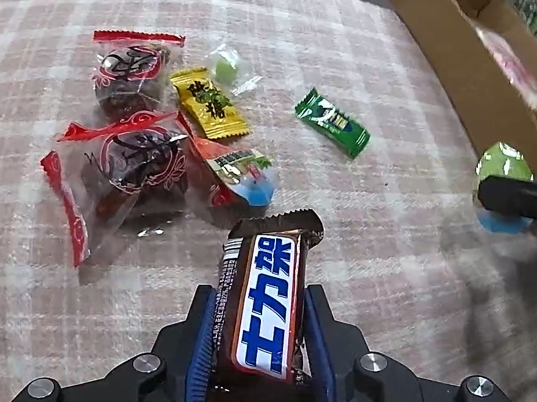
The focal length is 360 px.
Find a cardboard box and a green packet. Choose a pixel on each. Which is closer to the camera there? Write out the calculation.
Cardboard box: pixel (439, 0), depth: about 24.2 cm
Green packet: pixel (313, 110), depth: about 20.6 cm
Depths: 20.6 < 24.2
Closer to the camera: green packet
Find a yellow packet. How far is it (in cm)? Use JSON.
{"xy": [210, 107], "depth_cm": 18.1}
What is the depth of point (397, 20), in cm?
29.8
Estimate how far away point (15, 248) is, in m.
0.129
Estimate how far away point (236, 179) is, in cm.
15.2
